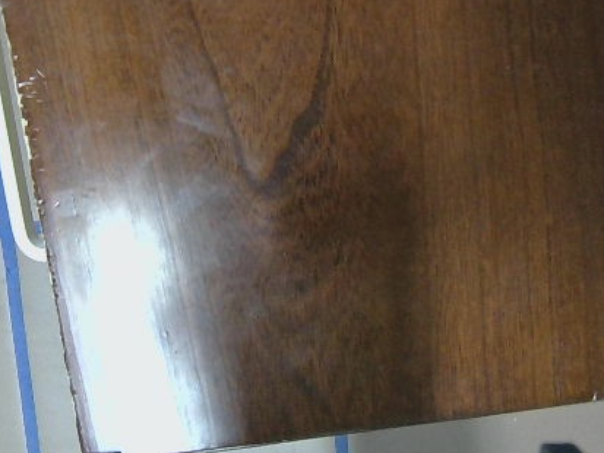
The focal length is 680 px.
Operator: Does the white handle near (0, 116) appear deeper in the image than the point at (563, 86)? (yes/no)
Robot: Yes.
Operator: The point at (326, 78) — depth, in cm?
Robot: Approximately 29.3 cm.
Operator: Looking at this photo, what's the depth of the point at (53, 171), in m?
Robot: Approximately 0.293 m.
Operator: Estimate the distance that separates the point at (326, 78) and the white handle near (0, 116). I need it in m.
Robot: Approximately 0.178 m.
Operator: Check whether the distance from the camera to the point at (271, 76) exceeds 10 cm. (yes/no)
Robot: Yes.
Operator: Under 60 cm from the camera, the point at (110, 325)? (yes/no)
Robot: Yes.
